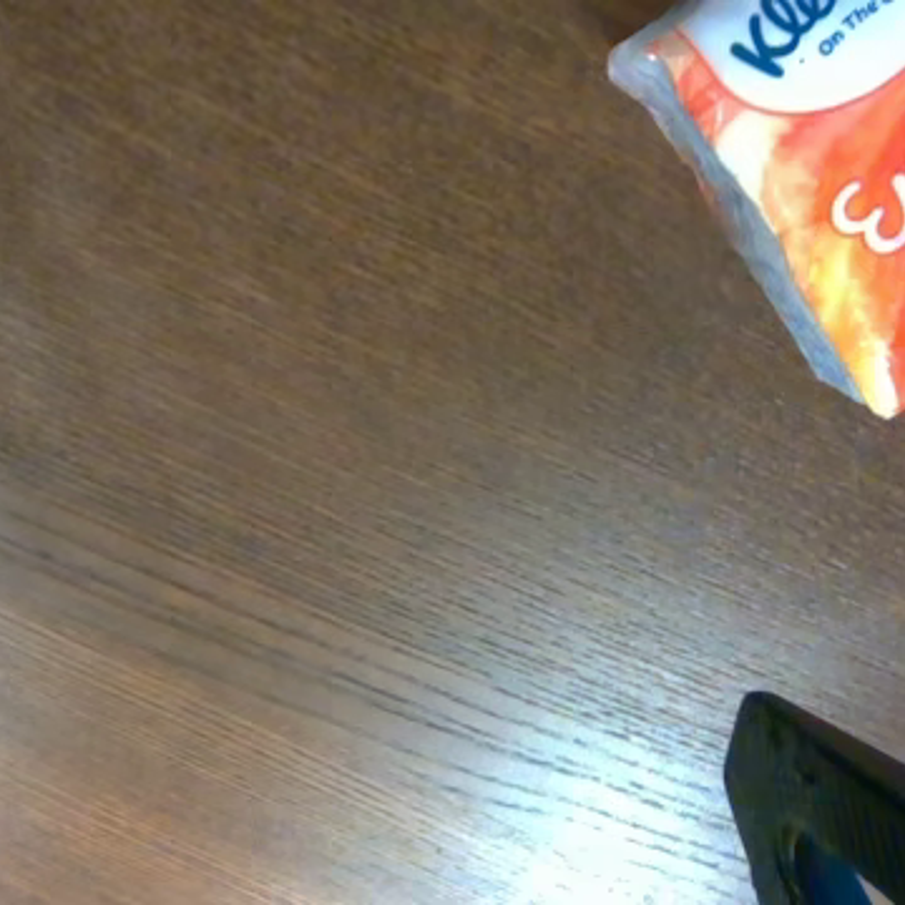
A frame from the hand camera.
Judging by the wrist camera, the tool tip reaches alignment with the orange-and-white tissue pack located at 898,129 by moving up.
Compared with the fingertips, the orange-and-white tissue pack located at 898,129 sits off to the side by 8.1 cm to the right.
